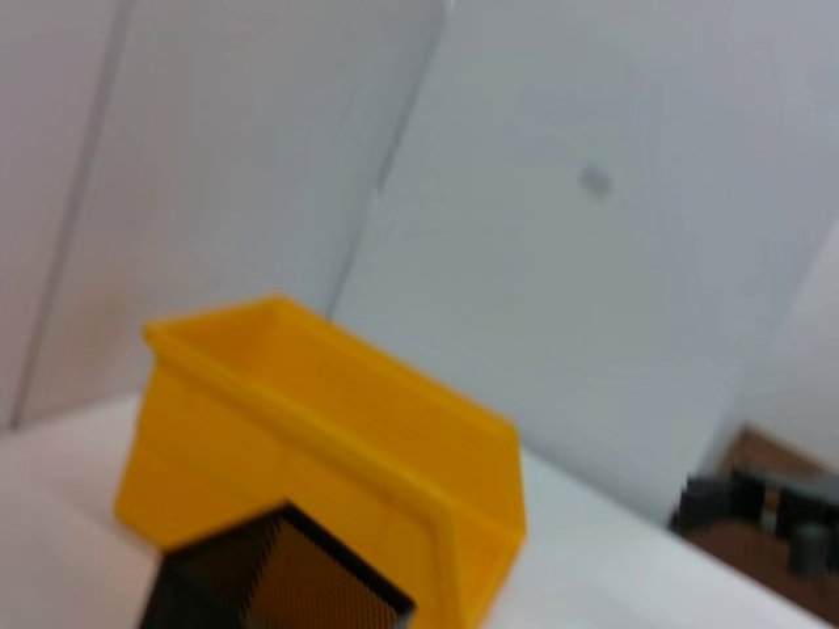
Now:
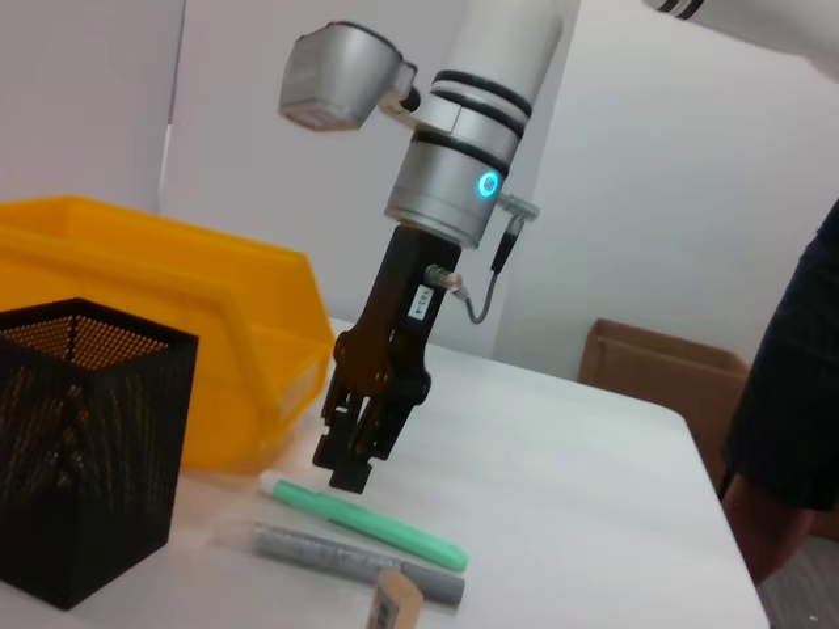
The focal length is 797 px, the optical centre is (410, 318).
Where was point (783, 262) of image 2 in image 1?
out of view
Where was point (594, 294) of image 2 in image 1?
[746, 396]
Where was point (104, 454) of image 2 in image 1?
out of view
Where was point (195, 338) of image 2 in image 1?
[413, 605]
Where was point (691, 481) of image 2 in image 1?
out of view
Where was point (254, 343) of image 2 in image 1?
[459, 570]
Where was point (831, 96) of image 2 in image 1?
out of view
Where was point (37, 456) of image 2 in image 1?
out of view
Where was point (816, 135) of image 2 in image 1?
out of view
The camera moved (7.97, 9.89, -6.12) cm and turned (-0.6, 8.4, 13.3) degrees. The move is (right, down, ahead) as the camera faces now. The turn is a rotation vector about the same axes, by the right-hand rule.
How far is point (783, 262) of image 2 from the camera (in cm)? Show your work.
Same point in image 1: out of view, so can't triangulate
Estimated depth: about 269.5 cm
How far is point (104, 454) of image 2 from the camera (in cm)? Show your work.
Same point in image 1: out of view, so can't triangulate
Estimated depth: about 32.6 cm
